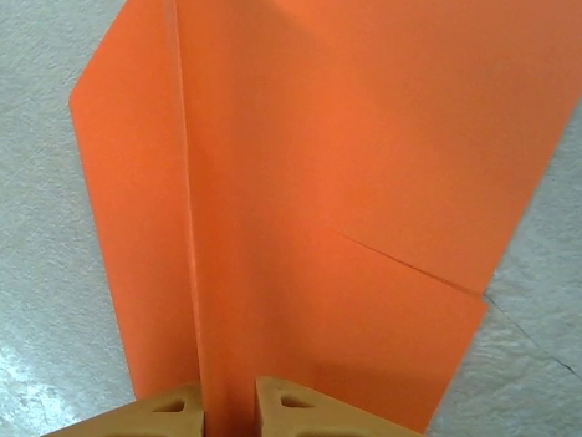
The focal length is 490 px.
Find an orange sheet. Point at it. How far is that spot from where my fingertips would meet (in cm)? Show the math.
Where the fingertips would meet: at (234, 401), depth ≈ 9.4 cm
Orange sheet: at (321, 118), depth ≈ 10.3 cm
Ahead = object depth - fingertip depth = 10.3 - 9.4 = 0.9 cm
Right of the fingertips ≈ 1.8 cm
Down from the fingertips ≈ -5.6 cm
Total distance = √(ahead² + right² + down²) = √(0.9² + 1.8² + (-5.6)²) = 6.0 cm
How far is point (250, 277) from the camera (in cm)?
10.0
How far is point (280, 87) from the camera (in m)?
0.105
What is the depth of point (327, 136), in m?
0.102
